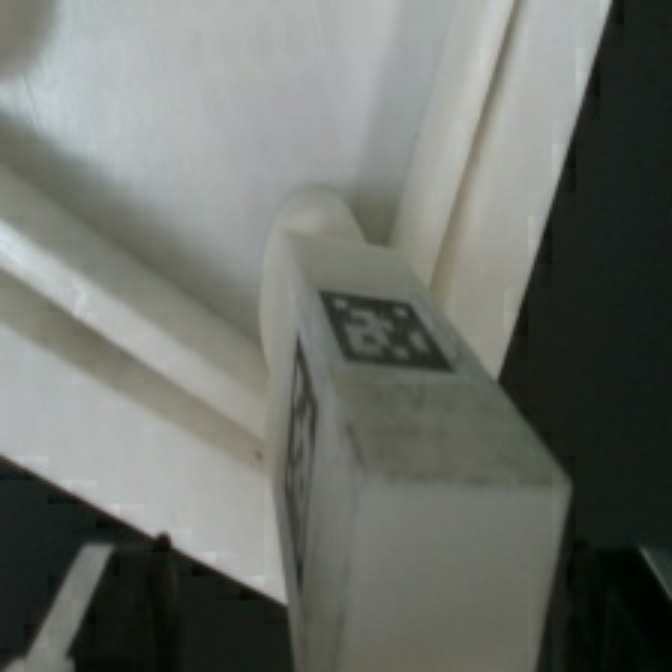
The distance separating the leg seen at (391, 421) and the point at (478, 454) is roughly 1 centimeter.
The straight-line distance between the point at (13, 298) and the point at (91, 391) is 2 centimeters.
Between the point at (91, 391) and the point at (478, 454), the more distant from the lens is the point at (91, 391).
